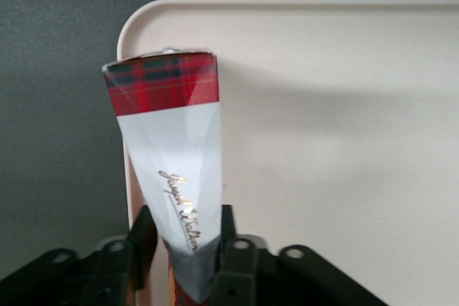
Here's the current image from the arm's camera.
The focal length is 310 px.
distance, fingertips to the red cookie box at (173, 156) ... 6.7 centimeters
